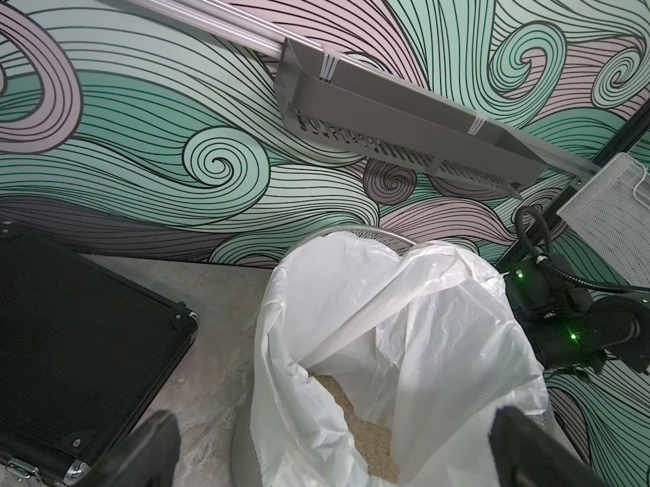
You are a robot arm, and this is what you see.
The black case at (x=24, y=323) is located 17.6 inches from the end effector's fingertips.
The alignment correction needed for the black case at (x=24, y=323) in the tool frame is 14.0 inches left and 6.2 inches down.
